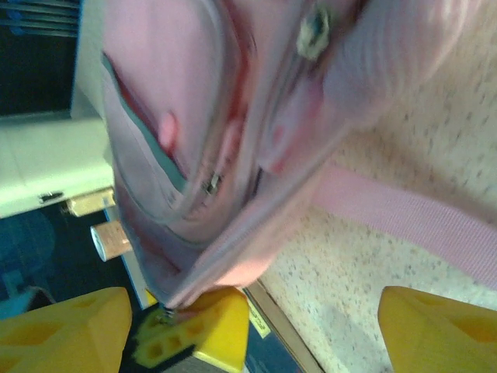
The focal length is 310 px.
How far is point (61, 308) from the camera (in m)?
0.08
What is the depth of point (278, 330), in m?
0.28
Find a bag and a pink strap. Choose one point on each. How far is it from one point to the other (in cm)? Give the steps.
Bag: at (195, 116), depth ≈ 16.5 cm
Pink strap: at (404, 214), depth ≈ 16.6 cm
Gap across the image ≈ 12.6 cm
Depth gap = 16.6 − 16.5 = 0.1 cm
Distance = √(gap across the image² + depth gap²) = √(12.6² + 0.1²) = 12.6 cm
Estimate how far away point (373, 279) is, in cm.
19.8
